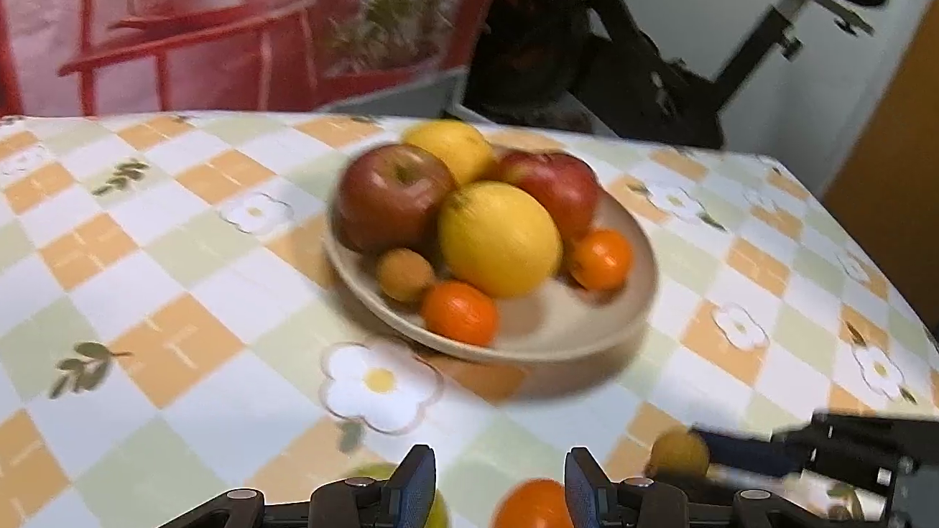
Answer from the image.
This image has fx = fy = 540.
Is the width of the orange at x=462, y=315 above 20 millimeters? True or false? true
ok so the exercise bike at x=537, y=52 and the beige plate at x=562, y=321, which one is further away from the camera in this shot exercise bike
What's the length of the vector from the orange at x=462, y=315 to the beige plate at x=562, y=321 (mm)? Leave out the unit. 72
